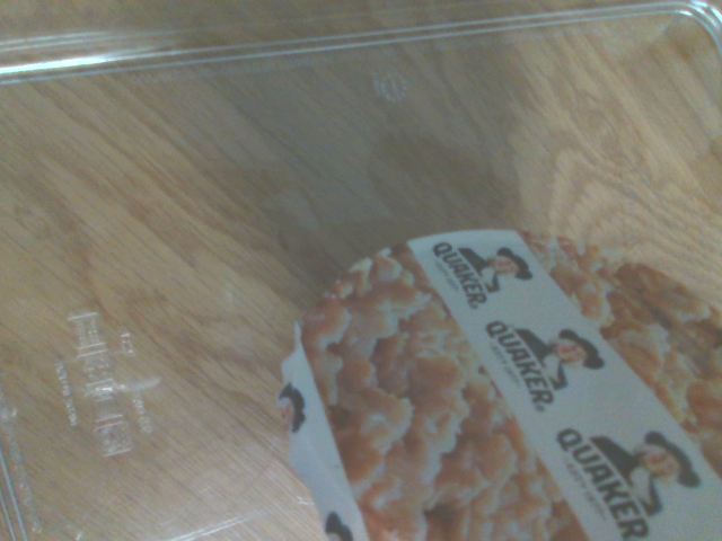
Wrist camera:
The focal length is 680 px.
**Question:** Point (x=49, y=397): more than 10 centimetres from the lens or not?
**Answer:** yes

**Question:** Along the viewing direction, how far away is point (x=508, y=192), in cm? No need to be exact. Number only.
**Answer:** 21

**Question:** I'm wondering how far point (x=20, y=325) is from point (x=139, y=213). Report lengths in cm. No need to be exact. Number only.
**Answer:** 4

**Question:** Point (x=116, y=242) is less than 23 centimetres from camera, true?
**Answer:** yes

**Question:** Find the depth of point (x=139, y=213). Report lengths in cm. No need to be exact. Number only.
**Answer:** 17

**Question:** How far away does point (x=20, y=325) sit from the point where this was shot, in cm? No need to be exact. Number only.
**Answer:** 17

